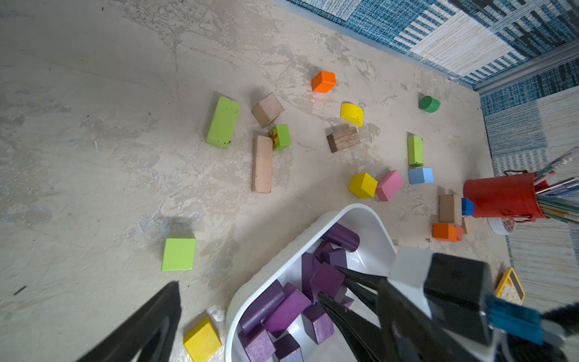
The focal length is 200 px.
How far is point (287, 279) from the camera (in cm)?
27.8
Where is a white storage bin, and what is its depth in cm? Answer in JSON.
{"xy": [372, 258], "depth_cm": 32.1}
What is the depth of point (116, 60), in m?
0.236
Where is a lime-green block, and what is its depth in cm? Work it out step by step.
Position in the image: (220, 134)
Edges: (216, 145), (231, 99)
Apparent size = sqrt((231 - 216)**2 + (145 - 99)**2) = 48 px
Actual size ~ 6.2 cm
Depth = focal length * actual size / apparent size = 200 * 6.2 / 48 = 25.8 cm
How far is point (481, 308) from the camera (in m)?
0.097
